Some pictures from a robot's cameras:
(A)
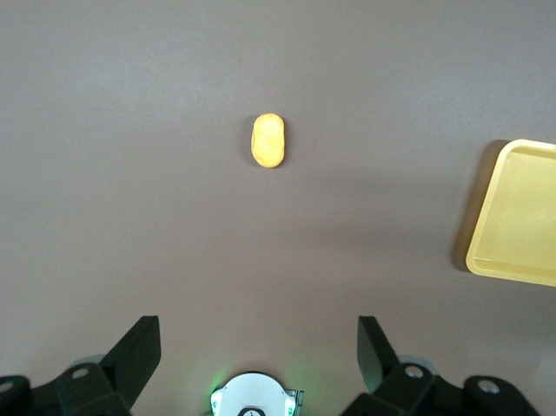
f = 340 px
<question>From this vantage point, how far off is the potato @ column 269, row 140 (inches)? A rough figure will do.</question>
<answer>22 in</answer>
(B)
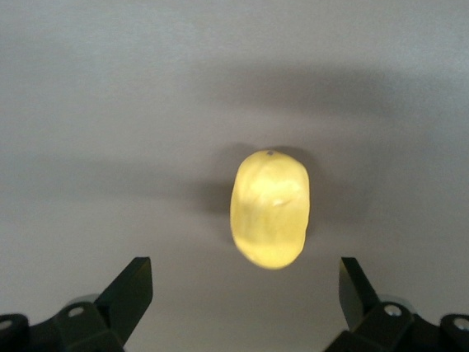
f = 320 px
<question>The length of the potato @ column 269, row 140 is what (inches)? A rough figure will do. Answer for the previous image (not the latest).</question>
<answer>4 in</answer>
